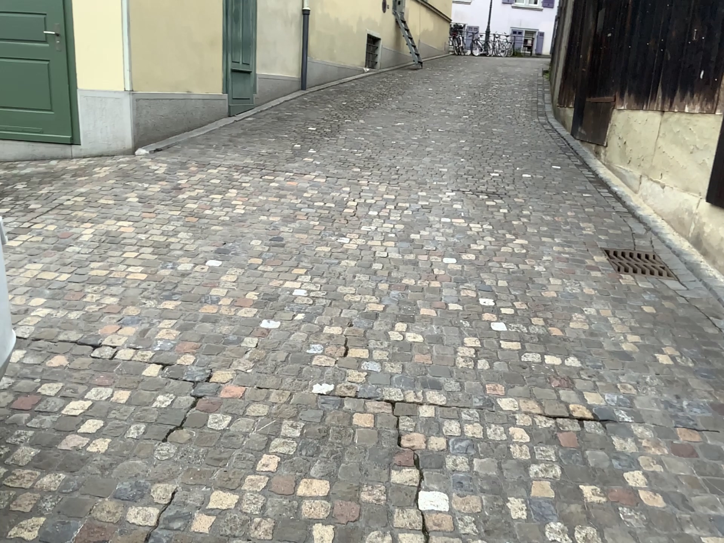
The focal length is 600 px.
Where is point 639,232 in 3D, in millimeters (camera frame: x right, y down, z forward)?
(2315, -326, 4914)

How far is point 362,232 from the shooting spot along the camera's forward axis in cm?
447

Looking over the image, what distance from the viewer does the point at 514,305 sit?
136 inches

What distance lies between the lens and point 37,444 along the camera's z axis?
213cm

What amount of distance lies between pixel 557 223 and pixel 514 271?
1220 mm

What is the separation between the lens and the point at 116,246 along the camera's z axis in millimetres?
3951

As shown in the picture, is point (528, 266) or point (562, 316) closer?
point (562, 316)

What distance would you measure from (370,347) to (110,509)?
4.59 feet

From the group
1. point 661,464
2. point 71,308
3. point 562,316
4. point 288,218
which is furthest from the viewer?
point 288,218

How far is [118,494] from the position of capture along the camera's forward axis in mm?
1942

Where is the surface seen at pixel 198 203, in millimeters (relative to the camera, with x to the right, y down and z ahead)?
(-1282, -553, 4875)

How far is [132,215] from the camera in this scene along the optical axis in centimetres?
453

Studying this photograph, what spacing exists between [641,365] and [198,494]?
2140 millimetres

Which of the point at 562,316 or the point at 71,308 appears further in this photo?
the point at 562,316

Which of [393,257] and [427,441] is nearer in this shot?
[427,441]

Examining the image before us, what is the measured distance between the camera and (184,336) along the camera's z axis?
2.93 metres

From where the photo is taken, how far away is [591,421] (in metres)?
2.45

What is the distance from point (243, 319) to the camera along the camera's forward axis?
123 inches

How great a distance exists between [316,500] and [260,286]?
176 centimetres

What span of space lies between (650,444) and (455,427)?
2.48 ft

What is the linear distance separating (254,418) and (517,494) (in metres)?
1.02

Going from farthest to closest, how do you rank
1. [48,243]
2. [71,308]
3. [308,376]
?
[48,243], [71,308], [308,376]

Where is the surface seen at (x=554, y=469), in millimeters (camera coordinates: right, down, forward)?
(716, 714, 2170)
